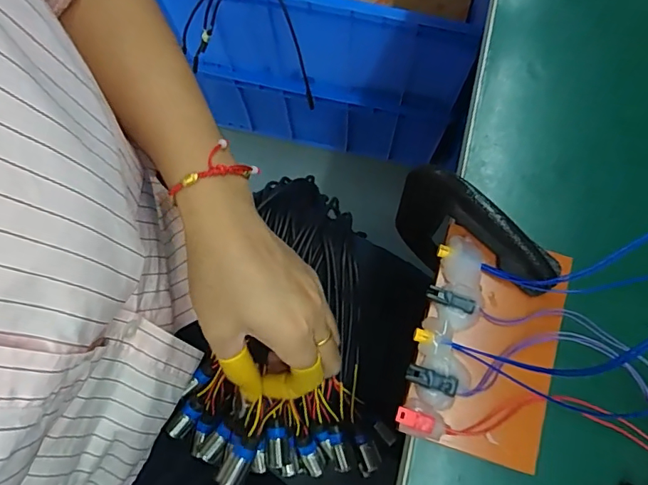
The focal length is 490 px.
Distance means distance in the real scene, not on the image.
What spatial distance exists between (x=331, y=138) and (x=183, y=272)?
71.4 centimetres

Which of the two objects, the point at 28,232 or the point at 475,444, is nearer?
the point at 28,232

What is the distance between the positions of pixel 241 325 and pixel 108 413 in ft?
0.400

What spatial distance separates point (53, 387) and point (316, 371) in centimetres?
16.0

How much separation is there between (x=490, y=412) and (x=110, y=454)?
26.6 cm

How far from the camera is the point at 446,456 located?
0.864 ft

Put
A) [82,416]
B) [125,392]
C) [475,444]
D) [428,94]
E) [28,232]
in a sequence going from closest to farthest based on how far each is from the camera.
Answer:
[28,232]
[475,444]
[82,416]
[125,392]
[428,94]

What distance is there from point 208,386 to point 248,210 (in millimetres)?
169

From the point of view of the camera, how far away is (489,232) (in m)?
0.272

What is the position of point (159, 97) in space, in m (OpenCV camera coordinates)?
(-0.104, -0.091, 0.310)

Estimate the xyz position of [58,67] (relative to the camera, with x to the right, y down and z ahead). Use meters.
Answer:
(-0.119, -0.079, 0.221)

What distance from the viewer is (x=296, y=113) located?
38.01 inches

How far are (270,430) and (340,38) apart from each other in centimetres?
60.6

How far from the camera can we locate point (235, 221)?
0.307 meters

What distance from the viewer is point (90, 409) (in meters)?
0.315

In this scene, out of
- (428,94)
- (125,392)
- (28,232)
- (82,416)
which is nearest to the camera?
(28,232)

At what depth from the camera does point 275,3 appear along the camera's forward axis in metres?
0.716

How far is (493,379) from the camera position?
26.0 centimetres

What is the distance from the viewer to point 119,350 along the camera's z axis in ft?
1.068

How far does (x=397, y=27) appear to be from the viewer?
0.708 metres

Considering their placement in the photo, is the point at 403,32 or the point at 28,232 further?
the point at 403,32

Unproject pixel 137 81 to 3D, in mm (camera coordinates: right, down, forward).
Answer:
(-115, -100, 305)
